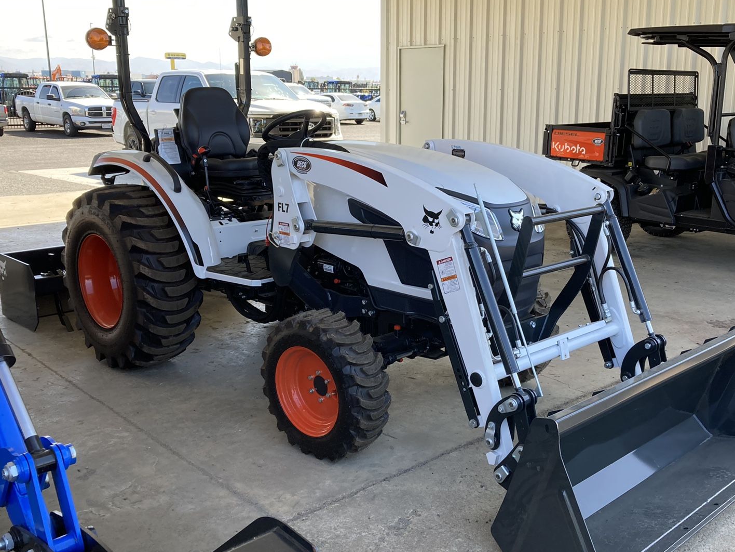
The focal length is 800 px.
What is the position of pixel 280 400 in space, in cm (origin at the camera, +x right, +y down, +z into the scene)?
(-37, 54, 345)

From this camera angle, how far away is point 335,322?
3.21 meters

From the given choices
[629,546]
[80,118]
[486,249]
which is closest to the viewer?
[629,546]

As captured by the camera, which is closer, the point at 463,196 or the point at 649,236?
the point at 463,196

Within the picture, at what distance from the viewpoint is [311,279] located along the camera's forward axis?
3595 millimetres

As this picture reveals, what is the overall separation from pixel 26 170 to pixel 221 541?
13.5 meters

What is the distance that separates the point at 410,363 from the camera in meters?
4.57

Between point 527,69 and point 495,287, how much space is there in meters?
7.96

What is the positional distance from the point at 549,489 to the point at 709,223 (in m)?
5.13

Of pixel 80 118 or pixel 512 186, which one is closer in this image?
pixel 512 186

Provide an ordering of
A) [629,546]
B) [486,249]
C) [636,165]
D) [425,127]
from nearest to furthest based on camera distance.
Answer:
[629,546] → [486,249] → [636,165] → [425,127]

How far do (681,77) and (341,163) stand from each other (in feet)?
21.1

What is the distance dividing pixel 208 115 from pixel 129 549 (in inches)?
96.8

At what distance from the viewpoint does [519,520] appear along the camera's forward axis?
98.2 inches

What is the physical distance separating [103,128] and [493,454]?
2192 cm

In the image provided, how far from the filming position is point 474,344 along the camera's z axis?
283 centimetres

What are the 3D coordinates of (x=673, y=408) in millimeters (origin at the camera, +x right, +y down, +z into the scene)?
(1222, 530, 3127)

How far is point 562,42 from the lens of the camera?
9.92 metres

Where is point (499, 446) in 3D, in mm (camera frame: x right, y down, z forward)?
(457, 591, 2746)

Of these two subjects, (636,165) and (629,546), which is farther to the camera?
(636,165)

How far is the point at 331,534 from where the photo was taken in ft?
9.13

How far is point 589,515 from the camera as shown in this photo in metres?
2.62

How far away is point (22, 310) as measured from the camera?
5157 millimetres
